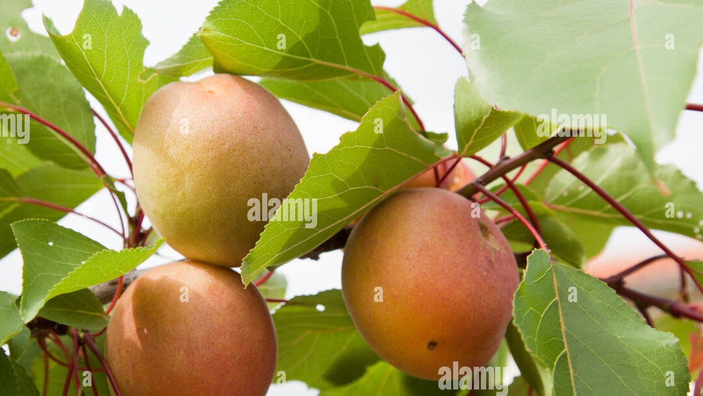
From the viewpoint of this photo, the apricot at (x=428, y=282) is 10.6 in away.
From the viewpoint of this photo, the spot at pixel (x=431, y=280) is 10.5 in away.
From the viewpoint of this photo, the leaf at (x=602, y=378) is 9.8 in away.
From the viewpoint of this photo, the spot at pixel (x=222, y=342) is 10.8 in away.
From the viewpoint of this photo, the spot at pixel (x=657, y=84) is 8.2 in away.
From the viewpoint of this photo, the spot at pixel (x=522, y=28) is 9.2 in away.
